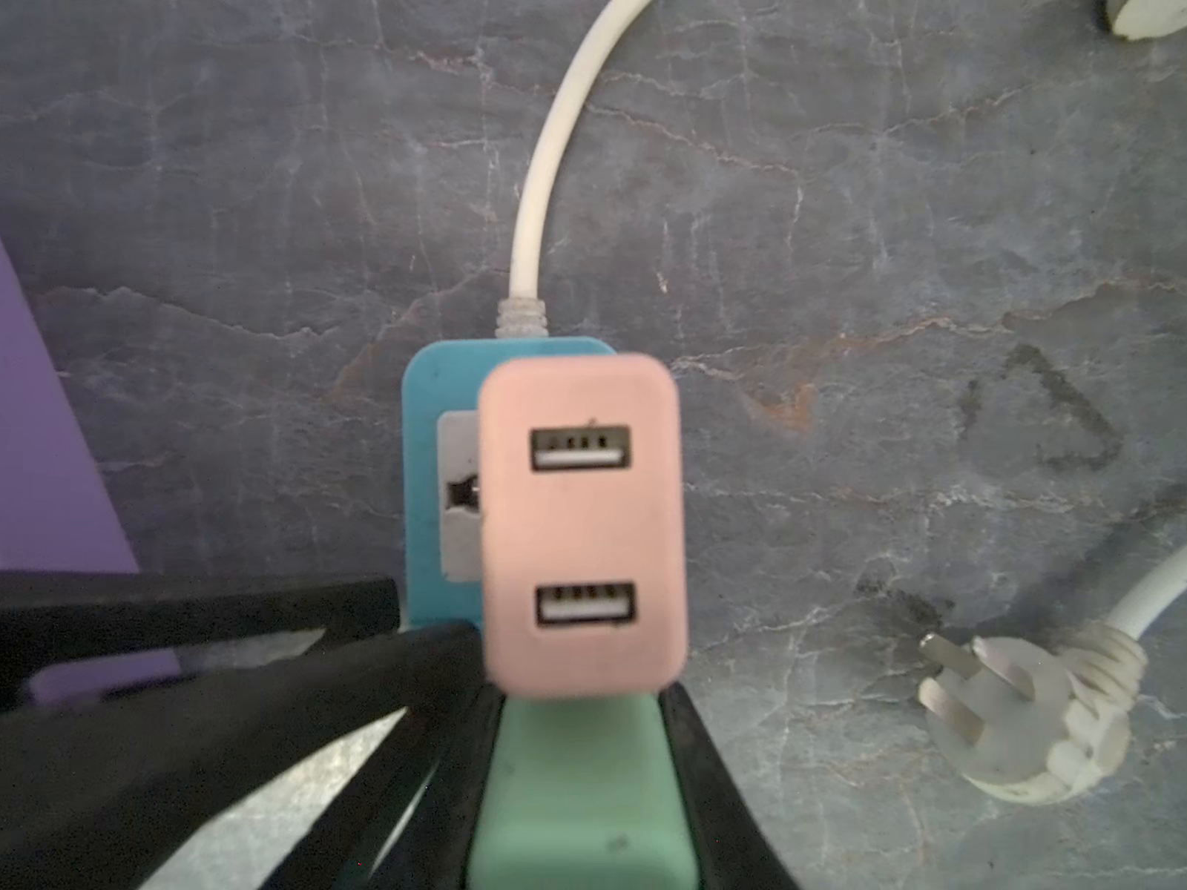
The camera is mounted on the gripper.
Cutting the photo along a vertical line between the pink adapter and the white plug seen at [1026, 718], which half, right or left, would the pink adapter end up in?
left

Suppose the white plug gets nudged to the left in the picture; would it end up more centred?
yes

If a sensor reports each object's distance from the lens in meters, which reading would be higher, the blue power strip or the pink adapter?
the blue power strip

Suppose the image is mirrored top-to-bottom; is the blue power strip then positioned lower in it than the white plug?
yes

